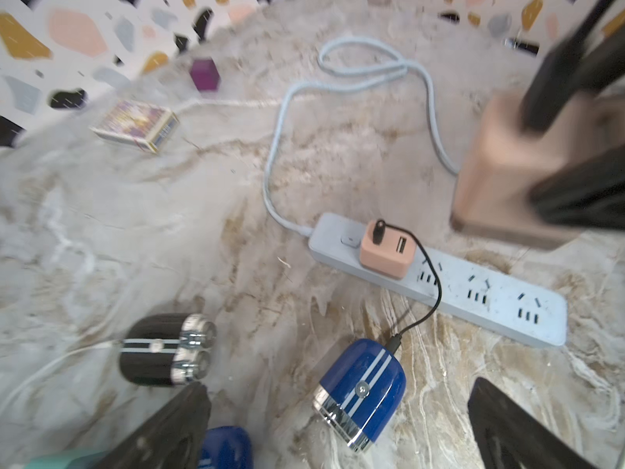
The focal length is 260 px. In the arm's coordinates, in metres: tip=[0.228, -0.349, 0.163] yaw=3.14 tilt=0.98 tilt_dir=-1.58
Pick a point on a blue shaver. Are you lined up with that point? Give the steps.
Blue shaver: at (359, 391)
Where the gripper would land if lowered vertically: (338, 397)
Gap right in the picture ≈ 0.016 m
Gap up in the picture ≈ 0.003 m
Picture right, in the arm's axes = (cos(yaw), sin(yaw)) = (cos(3.14), sin(3.14)) = (-1.000, 0.002)
Picture up, in the arm's axes = (-sin(yaw), cos(yaw)) = (-0.002, -1.000)
Move = gap right · picture right + gap up · picture up = 0.016 · (-1.000, 0.002) + 0.003 · (-0.002, -1.000) = (-0.016, -0.003) m
Goal = tip + move = (0.228, -0.349) + (-0.016, -0.003) = (0.212, -0.352) m
Distance to move = √((-0.016)² + (-0.003)²) = 0.016 m
Lined up (within 0.02 m)? 0.016 < 0.02, so yes
